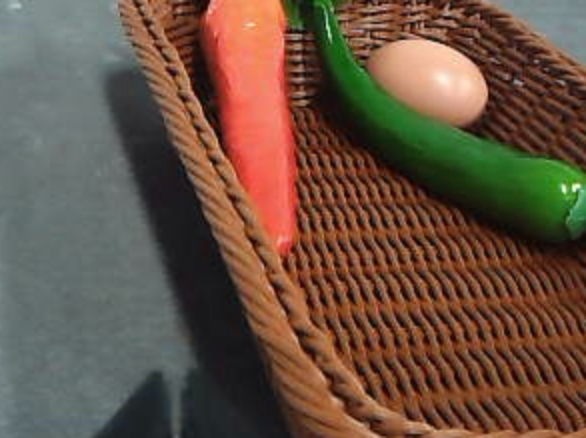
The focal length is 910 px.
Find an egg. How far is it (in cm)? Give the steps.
Position in the image: (427, 75)
Endpoints: (379, 48), (485, 107)
Size in the image = sqrt((485 - 379)^2 + (107 - 48)^2) = 121 px
Real size ≈ 5.7 cm
Depth = focal length * real size / size in the image = 910 * 5.7 / 121 = 42.9 cm
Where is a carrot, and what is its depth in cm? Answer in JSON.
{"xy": [245, 25], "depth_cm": 39.3}
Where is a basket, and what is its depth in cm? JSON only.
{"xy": [475, 377], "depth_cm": 30.1}
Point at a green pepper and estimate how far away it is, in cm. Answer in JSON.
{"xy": [537, 197], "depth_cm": 35.0}
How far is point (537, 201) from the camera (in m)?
0.350
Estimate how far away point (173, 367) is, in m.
0.300
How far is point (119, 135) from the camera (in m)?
0.426
